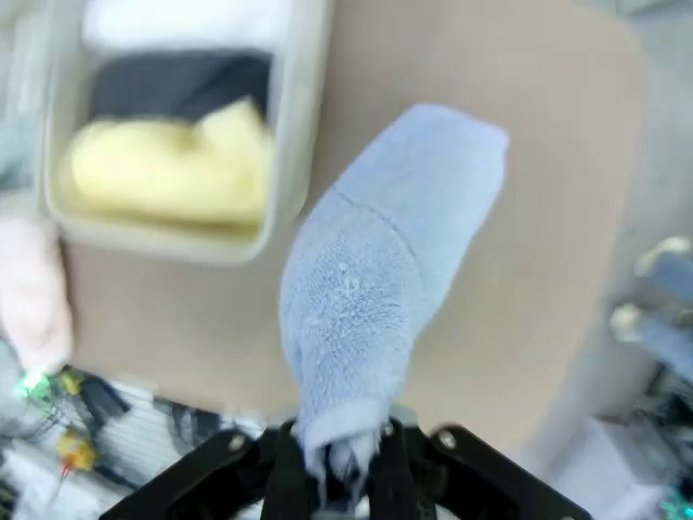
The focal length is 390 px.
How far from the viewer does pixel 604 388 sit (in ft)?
5.080

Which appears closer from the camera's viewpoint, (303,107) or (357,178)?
(357,178)

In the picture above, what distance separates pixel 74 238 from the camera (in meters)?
0.423

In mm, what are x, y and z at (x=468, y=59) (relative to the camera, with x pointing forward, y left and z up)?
(338, -119, 208)

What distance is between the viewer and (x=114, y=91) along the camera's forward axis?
0.291m

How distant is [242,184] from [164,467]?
2.558ft

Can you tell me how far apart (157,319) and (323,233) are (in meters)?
0.391

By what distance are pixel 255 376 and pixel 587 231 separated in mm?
438

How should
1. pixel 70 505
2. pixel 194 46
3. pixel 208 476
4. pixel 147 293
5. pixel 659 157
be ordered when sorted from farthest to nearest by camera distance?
pixel 659 157 → pixel 70 505 → pixel 147 293 → pixel 194 46 → pixel 208 476

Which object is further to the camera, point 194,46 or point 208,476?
point 194,46

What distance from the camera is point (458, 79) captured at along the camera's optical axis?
346mm

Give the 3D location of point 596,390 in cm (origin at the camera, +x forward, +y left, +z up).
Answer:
(155.2, -118.4, -57.3)

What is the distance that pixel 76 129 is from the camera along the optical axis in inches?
11.32

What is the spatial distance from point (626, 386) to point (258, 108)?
203.7 cm

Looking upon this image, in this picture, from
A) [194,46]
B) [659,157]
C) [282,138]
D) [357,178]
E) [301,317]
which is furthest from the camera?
[659,157]

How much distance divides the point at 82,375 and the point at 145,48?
67.6cm

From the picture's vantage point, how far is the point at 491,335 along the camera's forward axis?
0.441m

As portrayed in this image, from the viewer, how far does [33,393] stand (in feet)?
2.104

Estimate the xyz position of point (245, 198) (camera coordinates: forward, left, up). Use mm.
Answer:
(299, 80, 56)

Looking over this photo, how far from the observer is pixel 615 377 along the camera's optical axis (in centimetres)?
152.7

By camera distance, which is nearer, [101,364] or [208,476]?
[208,476]

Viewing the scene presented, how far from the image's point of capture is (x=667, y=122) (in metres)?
1.131

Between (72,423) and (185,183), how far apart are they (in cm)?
80.3
